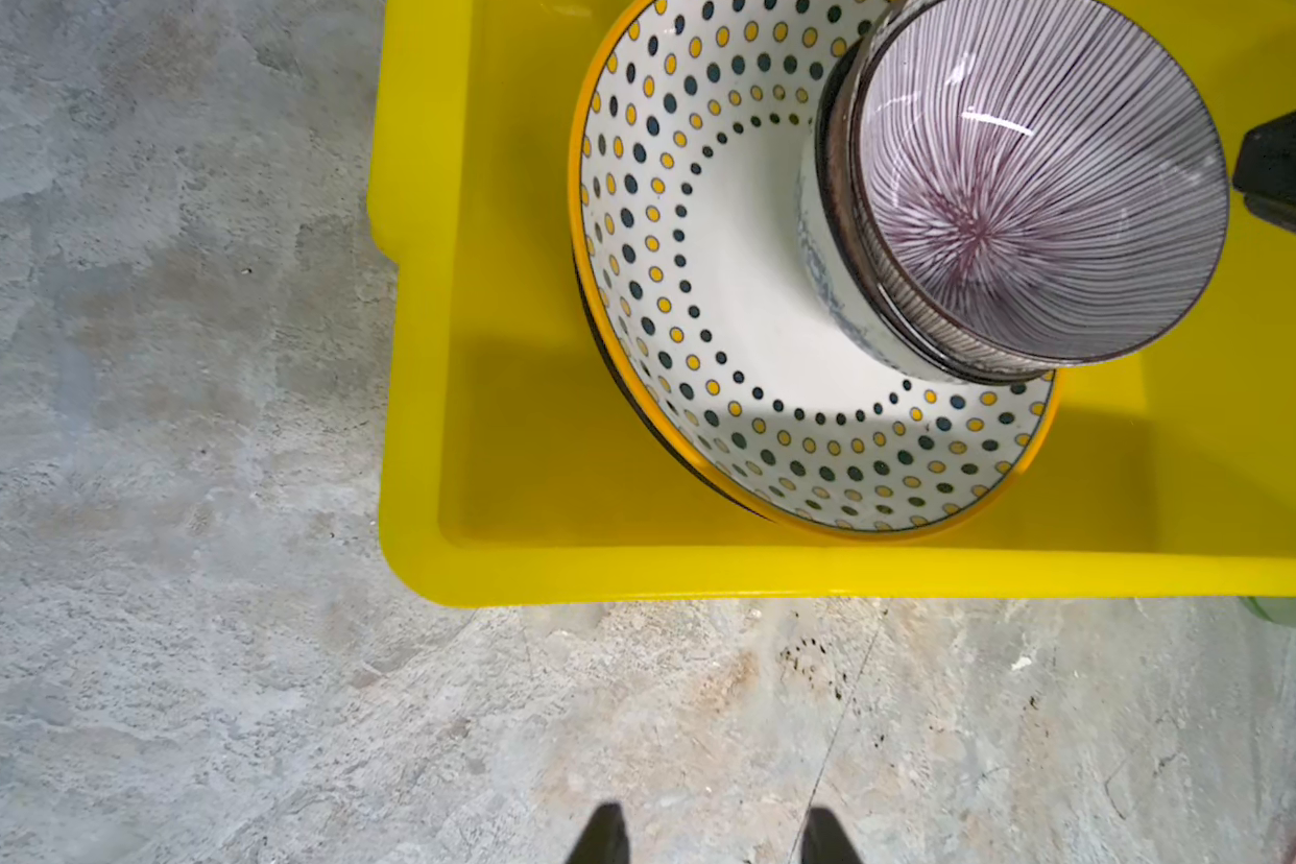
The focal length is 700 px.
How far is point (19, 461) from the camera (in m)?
0.208
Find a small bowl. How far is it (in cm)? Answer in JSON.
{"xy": [1013, 174], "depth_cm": 24.5}
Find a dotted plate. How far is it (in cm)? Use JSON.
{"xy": [825, 439], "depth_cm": 26.0}
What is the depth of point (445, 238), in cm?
16.5
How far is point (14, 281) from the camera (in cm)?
21.5
